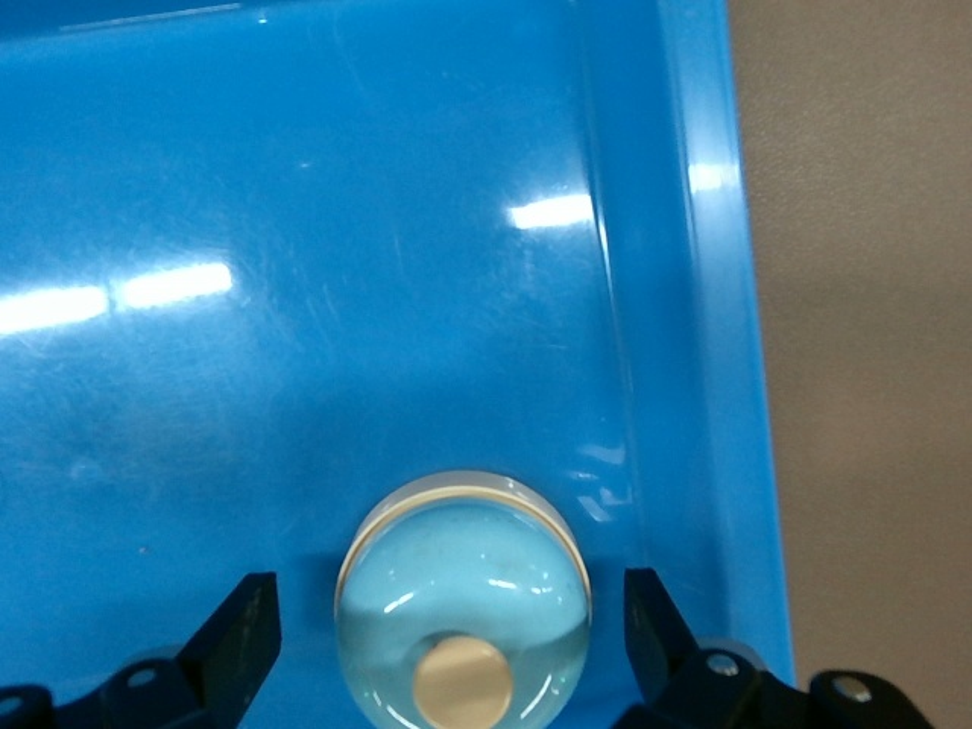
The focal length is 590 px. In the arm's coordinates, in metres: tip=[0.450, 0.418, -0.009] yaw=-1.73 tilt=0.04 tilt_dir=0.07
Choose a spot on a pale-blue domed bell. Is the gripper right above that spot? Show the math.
Pale-blue domed bell: at (465, 609)
Spot straight below the gripper: (450, 580)
Gap right in the image ≈ 0.006 m
Gap up in the image ≈ 0.012 m (measured parallel to the ground, though from here the point appears below the landing spot)
Image right, in the arm's axes = (cos(yaw), sin(yaw)) = (cos(-1.73), sin(-1.73)) = (-0.159, -0.987)
Image up, in the arm's axes = (-sin(yaw), cos(yaw)) = (0.987, -0.159)
Move = gap right × image right + gap up × image up = 0.006 × (-0.159, -0.987) + 0.012 × (0.987, -0.159) = (0.011, -0.008) m
Target = tip + move = (0.450, 0.418) + (0.011, -0.008) = (0.461, 0.410) m
Length of the move = √(0.011² + (-0.008)²) = 0.014 m
Lined up (within 0.02 m)? 0.014 < 0.02, so yes
